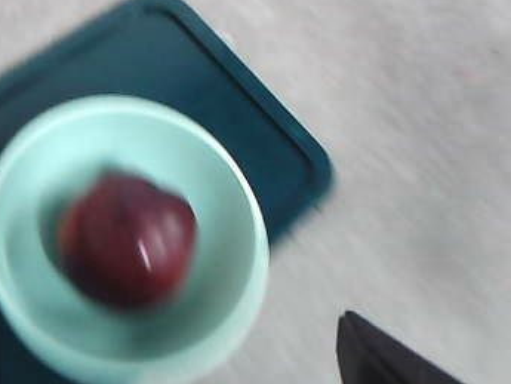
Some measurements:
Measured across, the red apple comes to 0.06 m.
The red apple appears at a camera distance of 0.28 m.
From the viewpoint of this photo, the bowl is 0.30 m away.
